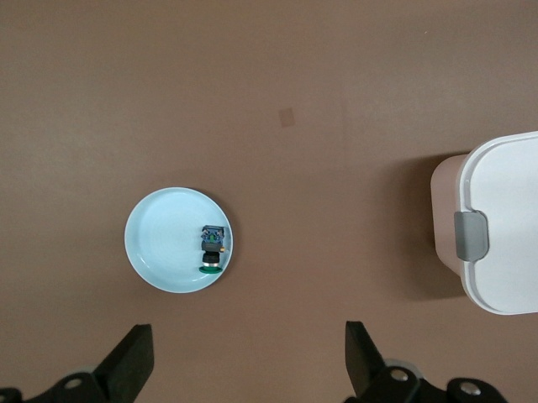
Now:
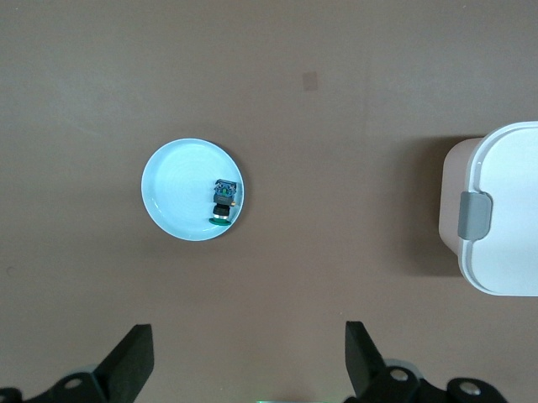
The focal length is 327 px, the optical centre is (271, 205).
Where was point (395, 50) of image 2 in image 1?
[366, 79]
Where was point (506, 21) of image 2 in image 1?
[467, 42]
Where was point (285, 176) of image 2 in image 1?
[273, 215]
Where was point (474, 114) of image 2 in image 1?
[452, 132]
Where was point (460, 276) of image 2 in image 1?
[466, 297]
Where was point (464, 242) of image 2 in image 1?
[465, 263]
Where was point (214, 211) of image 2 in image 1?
[204, 260]
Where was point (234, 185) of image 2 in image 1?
[221, 230]
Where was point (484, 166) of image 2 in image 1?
[473, 184]
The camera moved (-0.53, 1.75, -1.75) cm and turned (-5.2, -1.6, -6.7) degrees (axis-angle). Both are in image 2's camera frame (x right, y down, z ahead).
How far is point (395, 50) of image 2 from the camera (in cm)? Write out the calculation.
Match in image 1: (366, 79)
Lens distortion: small
Without the rotation = (366, 79) rotated by (5.2, 1.6, 6.7) degrees = (396, 56)
Disparity in y = 56 − 50 = 6 px, too small to triangulate
Depth ≈ 52.6 cm
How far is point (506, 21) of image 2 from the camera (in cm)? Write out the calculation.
Match in image 1: (467, 42)
Lens distortion: small
Without the rotation = (467, 42) rotated by (5.2, 1.6, 6.7) degrees = (510, 26)
Disparity in y = 26 − 21 = 5 px, too small to triangulate
Depth ≈ 50.9 cm
